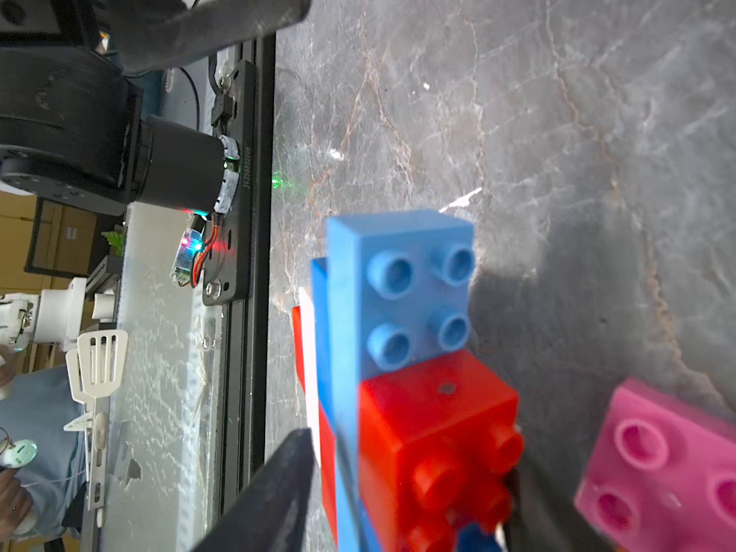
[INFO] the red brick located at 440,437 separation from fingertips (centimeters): 4
